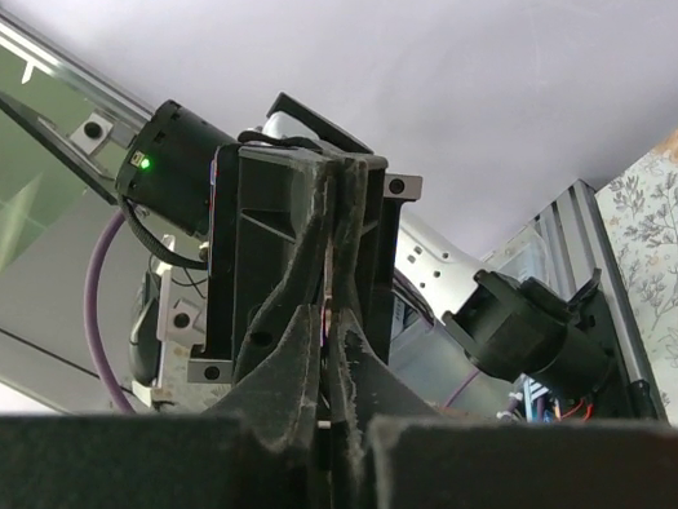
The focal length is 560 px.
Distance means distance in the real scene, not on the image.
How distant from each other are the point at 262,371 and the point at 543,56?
65.8 centimetres

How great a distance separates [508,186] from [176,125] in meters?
0.587

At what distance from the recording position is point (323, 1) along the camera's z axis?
65.4 cm

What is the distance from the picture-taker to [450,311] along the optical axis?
48.7 centimetres

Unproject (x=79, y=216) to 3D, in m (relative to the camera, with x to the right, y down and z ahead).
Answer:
(-1.148, -0.169, 2.441)

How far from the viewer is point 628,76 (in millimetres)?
649

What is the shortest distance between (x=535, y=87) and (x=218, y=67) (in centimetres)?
40.1

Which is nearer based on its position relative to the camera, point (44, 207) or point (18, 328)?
point (18, 328)

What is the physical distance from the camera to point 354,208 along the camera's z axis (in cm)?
12.7

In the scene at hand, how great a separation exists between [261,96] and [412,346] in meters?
0.441

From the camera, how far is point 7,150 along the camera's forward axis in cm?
290.5

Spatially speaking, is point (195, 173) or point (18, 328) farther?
point (18, 328)

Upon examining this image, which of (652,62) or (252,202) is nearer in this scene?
(252,202)

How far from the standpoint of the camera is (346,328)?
12.2cm

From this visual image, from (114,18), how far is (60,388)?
1.702 meters

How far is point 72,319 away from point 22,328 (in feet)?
0.579

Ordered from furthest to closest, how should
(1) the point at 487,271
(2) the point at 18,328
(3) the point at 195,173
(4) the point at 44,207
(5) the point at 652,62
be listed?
(4) the point at 44,207, (2) the point at 18,328, (5) the point at 652,62, (1) the point at 487,271, (3) the point at 195,173

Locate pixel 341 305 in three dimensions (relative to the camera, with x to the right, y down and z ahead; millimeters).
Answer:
(1, 13, 143)

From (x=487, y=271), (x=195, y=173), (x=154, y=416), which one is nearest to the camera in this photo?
(x=154, y=416)

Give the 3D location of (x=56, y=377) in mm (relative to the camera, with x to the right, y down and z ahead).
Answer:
(-1044, 455, 2038)

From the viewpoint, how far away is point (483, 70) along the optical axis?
26.48 inches

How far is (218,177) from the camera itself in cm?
19.7

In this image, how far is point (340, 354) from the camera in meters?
0.105
